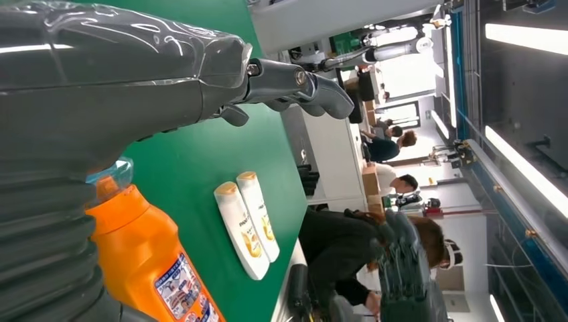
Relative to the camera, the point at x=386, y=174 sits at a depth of 9.5 feet.
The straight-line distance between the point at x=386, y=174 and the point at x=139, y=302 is 9.4 feet.
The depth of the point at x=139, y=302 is 0.9 feet.
